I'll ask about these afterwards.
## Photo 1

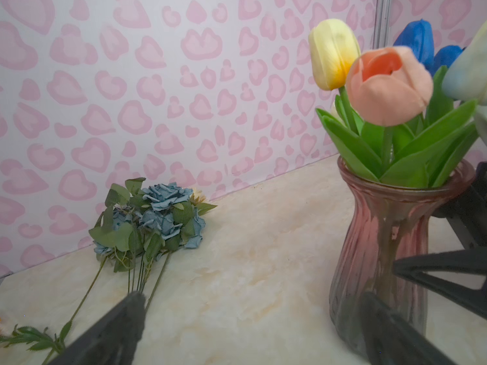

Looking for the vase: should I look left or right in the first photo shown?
Right.
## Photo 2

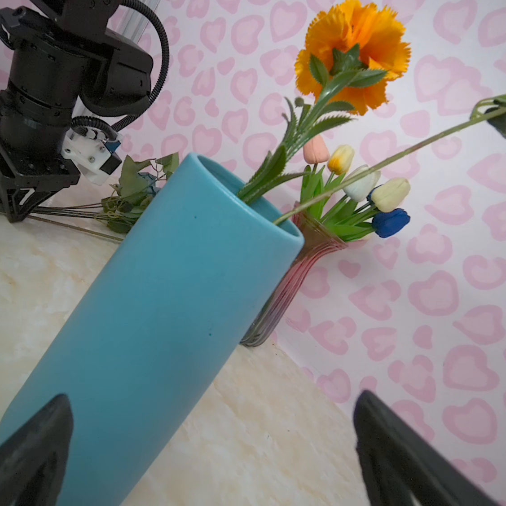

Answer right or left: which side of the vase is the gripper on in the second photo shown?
Right.
